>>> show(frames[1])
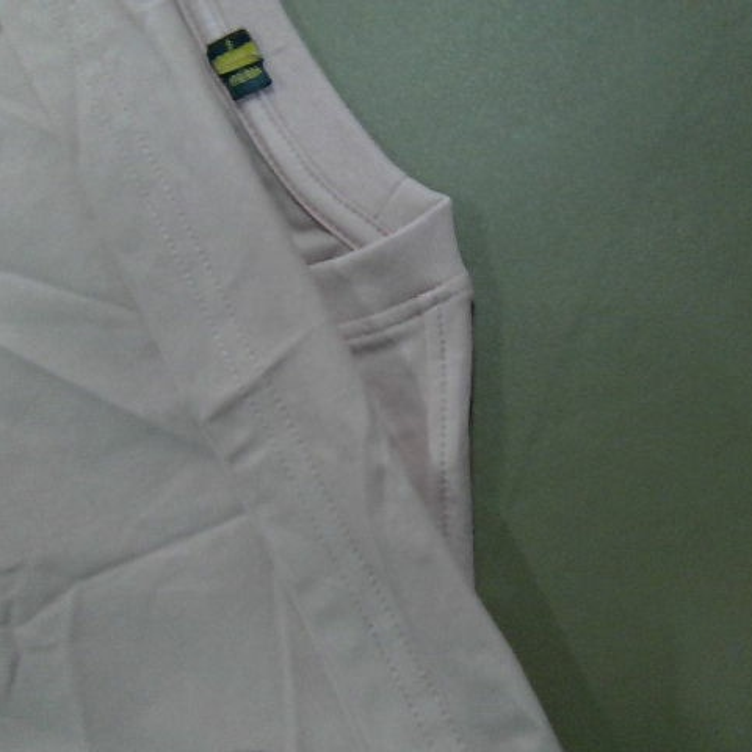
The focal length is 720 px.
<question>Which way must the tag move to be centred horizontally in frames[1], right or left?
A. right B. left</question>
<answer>A. right</answer>
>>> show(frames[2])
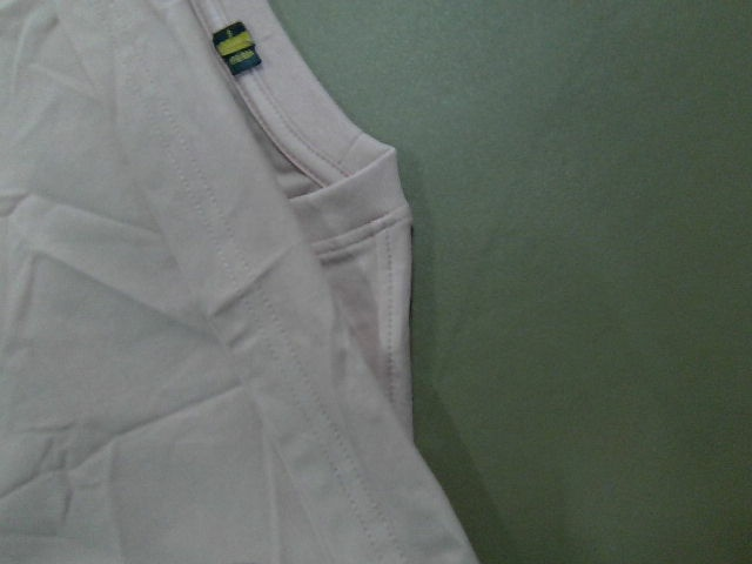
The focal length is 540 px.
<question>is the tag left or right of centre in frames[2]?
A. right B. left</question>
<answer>B. left</answer>
